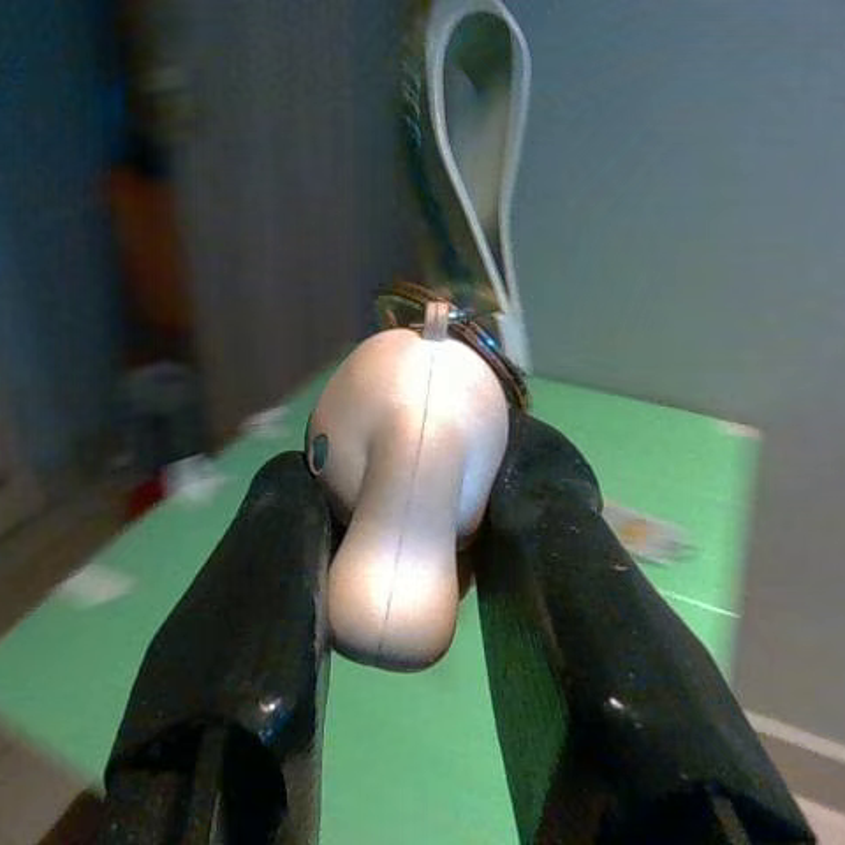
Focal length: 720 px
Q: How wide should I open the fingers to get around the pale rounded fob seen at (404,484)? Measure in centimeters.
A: 1.8 centimeters
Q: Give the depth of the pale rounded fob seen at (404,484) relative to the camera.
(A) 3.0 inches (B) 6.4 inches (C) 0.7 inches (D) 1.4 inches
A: (A)
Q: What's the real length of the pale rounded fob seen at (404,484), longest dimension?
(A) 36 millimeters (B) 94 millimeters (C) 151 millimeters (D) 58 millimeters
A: (A)
